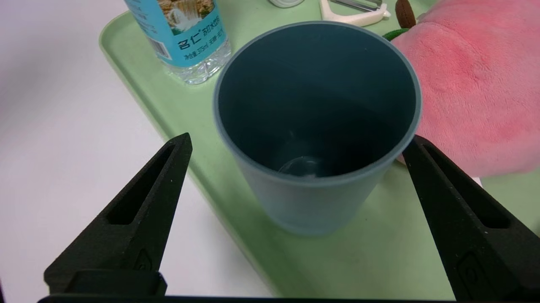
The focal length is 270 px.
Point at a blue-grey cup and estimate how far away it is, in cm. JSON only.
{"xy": [317, 96], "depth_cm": 14.6}
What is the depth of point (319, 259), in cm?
16.8
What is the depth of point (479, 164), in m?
0.15
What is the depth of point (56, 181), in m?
0.22
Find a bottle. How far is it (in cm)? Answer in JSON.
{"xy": [180, 24], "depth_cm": 19.4}
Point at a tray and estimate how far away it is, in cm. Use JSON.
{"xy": [373, 261], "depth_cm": 16.4}
